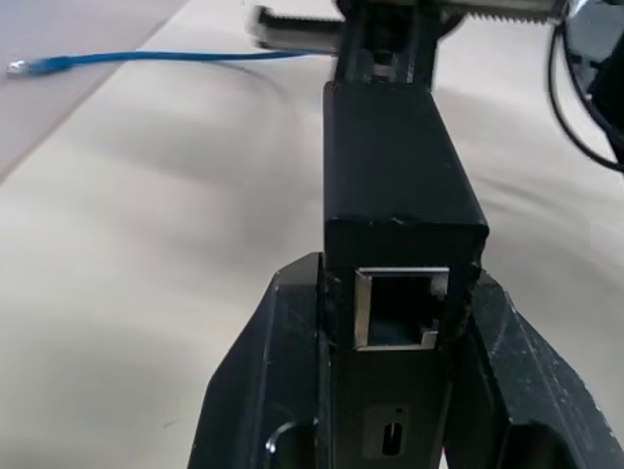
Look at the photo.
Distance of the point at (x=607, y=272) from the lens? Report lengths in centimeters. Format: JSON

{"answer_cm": 32.1}

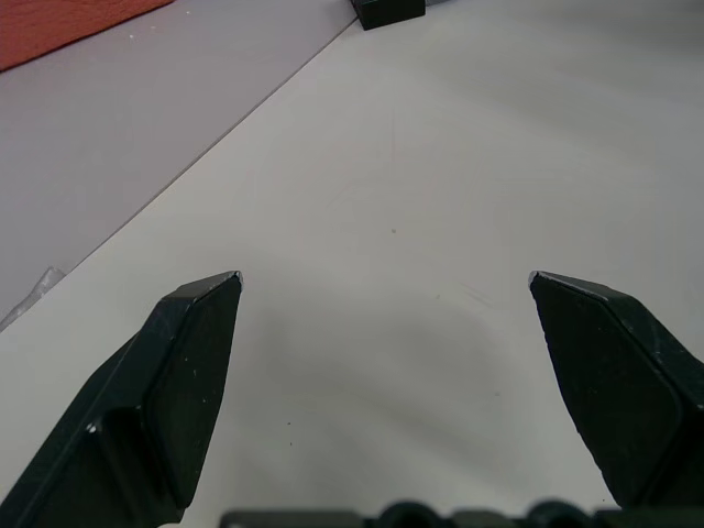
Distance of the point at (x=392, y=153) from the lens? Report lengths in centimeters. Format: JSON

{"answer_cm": 22.5}

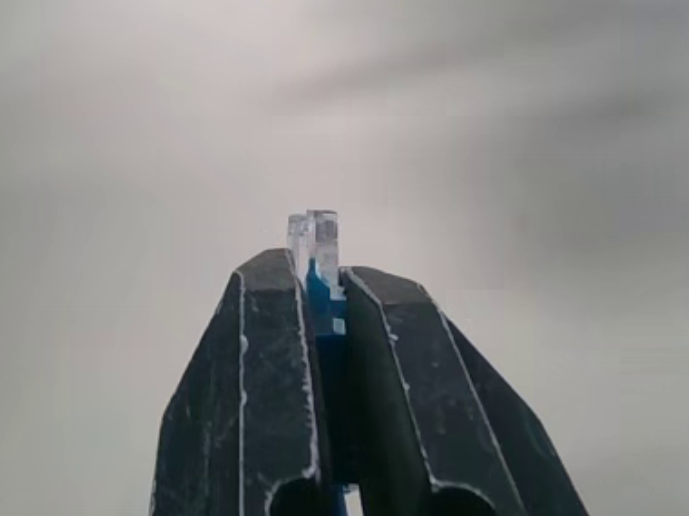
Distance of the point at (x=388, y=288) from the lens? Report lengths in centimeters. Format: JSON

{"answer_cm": 8.2}

